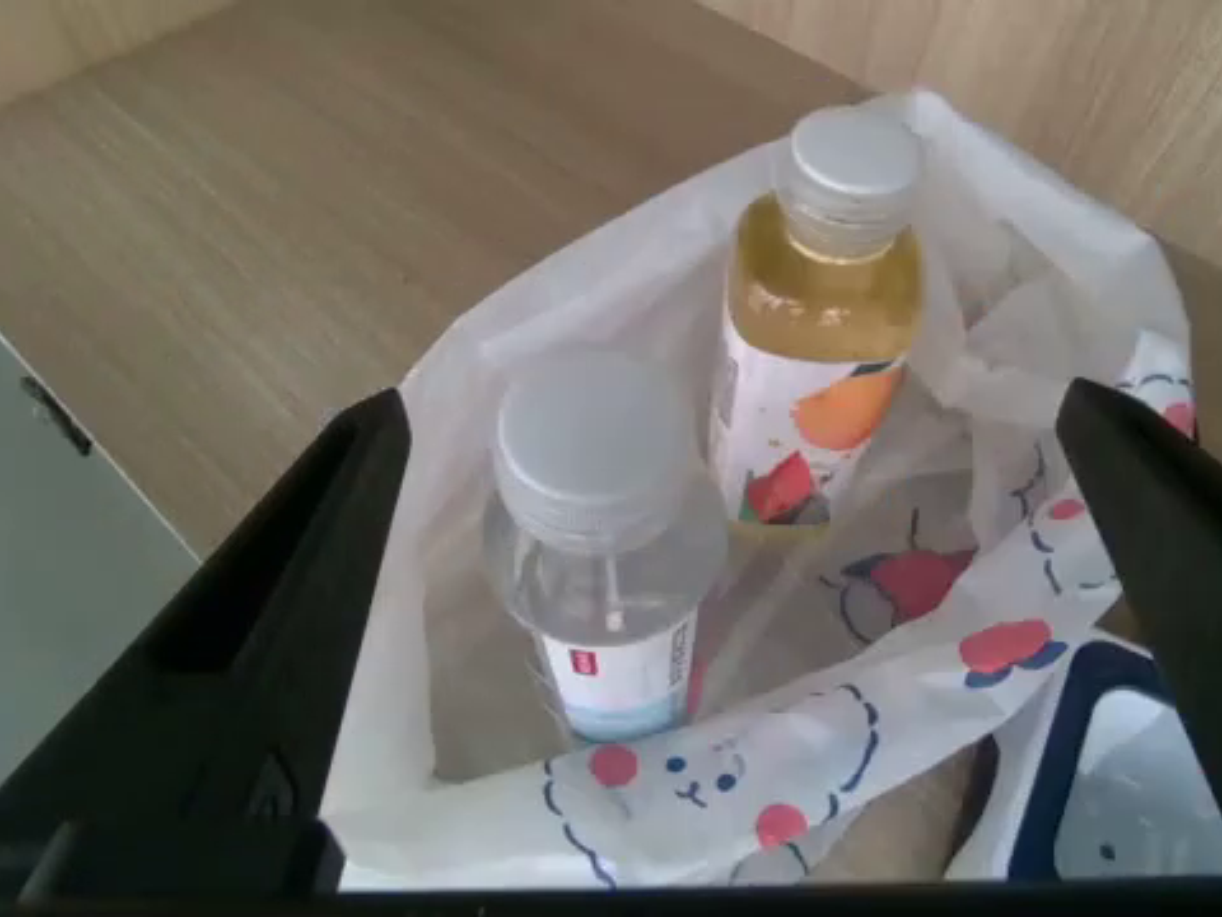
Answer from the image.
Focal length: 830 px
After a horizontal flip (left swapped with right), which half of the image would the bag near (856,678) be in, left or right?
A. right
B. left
B

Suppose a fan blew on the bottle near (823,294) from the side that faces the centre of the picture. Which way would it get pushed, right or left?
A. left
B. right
B

